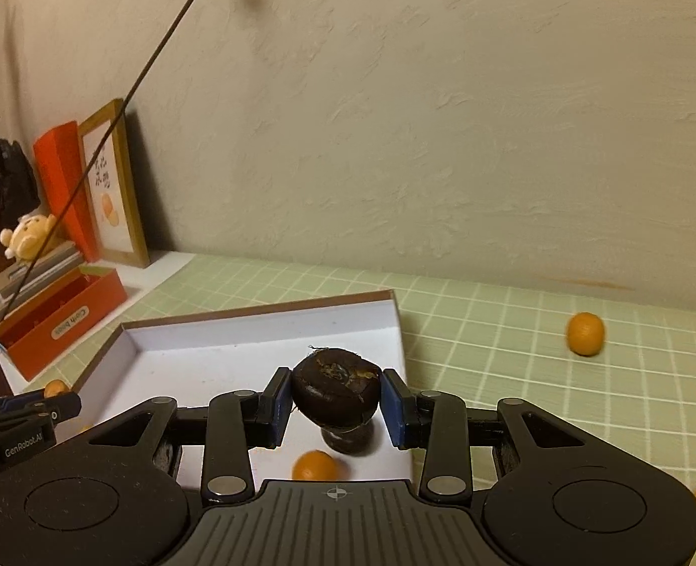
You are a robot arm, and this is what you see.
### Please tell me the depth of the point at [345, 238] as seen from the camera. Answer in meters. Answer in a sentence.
The depth is 0.520 m.

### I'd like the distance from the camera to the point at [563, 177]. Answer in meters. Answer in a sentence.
It's roughly 0.338 m from the lens.

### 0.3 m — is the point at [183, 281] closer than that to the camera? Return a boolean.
false

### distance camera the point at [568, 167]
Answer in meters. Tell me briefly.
0.330 m from the camera.

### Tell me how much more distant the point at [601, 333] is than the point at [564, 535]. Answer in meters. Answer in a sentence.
It's 0.237 m farther away.

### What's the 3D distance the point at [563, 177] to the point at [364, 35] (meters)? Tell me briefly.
About 0.268 m, straight-line.

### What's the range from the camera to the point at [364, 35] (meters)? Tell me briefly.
About 0.360 m.

